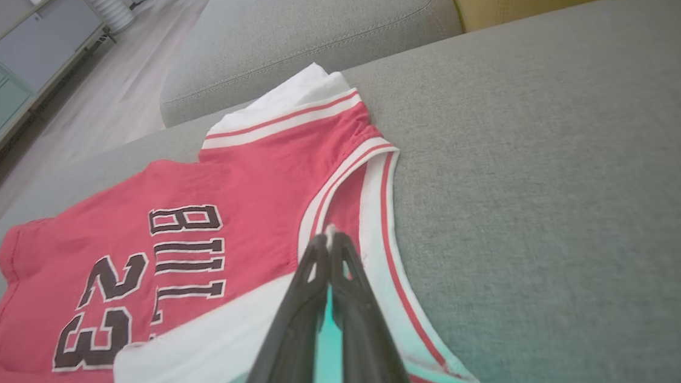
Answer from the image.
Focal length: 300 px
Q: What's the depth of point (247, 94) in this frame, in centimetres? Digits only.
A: 52.2
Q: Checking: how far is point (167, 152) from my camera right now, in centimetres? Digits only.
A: 34.7
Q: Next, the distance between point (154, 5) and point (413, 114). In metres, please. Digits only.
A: 3.752
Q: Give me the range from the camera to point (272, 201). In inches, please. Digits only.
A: 8.7
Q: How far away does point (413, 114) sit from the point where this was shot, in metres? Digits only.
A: 0.242
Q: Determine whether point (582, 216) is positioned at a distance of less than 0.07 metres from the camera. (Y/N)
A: N
